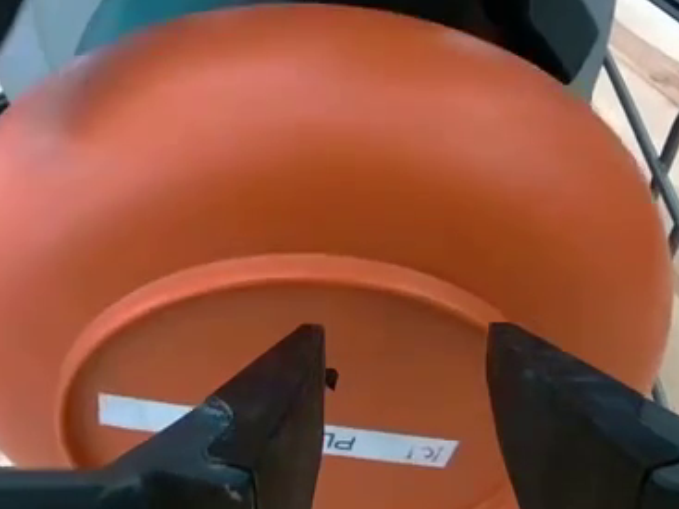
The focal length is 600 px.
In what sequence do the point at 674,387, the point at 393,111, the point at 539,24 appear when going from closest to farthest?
1. the point at 393,111
2. the point at 539,24
3. the point at 674,387

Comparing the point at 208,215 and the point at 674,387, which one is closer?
the point at 208,215

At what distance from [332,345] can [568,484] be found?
61 mm

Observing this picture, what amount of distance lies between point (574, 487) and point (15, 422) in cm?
12.9

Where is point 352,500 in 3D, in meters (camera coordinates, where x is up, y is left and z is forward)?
(-0.064, -0.003, 0.157)

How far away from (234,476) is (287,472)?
1.7cm

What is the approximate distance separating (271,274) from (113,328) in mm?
35

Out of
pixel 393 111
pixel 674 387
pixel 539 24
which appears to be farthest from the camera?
pixel 674 387

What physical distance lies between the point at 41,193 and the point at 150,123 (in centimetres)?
2.9

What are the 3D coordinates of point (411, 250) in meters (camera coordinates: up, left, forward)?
(0.001, -0.014, 0.118)

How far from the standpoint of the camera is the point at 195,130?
0.112 m

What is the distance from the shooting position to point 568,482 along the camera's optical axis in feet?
0.247

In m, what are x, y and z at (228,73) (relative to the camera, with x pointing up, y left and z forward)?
(0.034, 0.021, 0.112)

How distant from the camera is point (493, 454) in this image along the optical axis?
145 millimetres

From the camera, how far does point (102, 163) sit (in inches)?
4.58

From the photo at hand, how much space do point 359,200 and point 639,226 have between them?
0.218ft

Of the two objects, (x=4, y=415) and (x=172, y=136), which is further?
(x=4, y=415)

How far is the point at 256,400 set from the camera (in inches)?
2.86

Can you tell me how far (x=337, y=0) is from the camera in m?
0.124

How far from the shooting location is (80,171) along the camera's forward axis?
11.8 centimetres

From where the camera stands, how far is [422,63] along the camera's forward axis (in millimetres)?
115

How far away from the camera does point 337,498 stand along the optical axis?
0.512 feet
